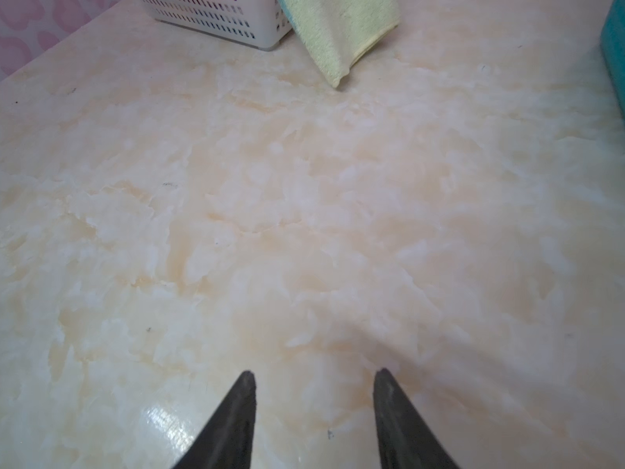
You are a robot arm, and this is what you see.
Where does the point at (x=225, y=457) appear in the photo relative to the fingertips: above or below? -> below
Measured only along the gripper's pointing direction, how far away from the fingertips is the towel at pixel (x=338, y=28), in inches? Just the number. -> 10.2
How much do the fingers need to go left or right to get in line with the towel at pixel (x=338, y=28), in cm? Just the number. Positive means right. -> 3.1
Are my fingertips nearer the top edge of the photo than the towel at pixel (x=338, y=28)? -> no
